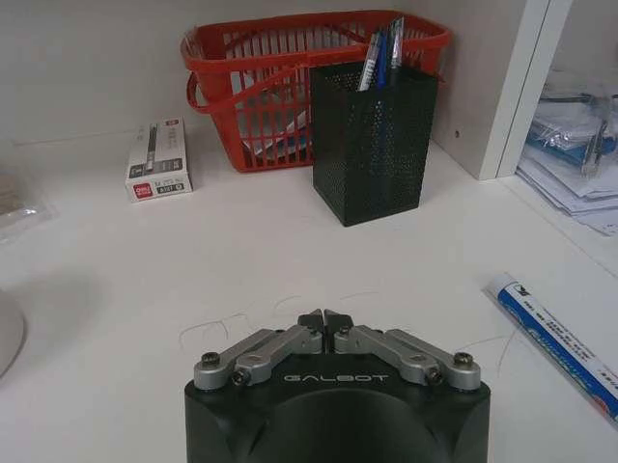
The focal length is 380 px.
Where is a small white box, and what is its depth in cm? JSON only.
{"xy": [157, 173], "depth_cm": 35.4}
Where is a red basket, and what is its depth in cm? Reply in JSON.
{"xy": [249, 67], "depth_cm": 30.6}
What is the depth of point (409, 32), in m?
0.419
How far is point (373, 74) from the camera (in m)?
0.306
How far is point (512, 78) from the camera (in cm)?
29.9
